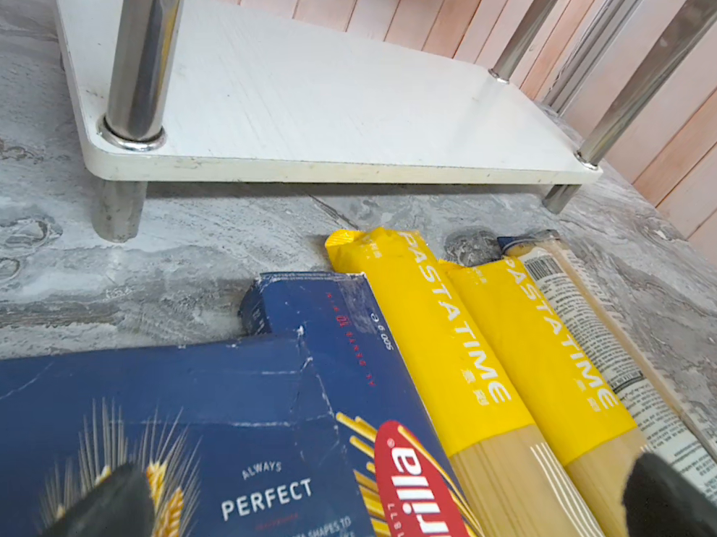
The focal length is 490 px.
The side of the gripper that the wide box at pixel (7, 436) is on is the left.
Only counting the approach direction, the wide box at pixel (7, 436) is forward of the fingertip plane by 0.032 m.
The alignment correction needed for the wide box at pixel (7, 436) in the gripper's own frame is 0.102 m to the left and 0.023 m down.
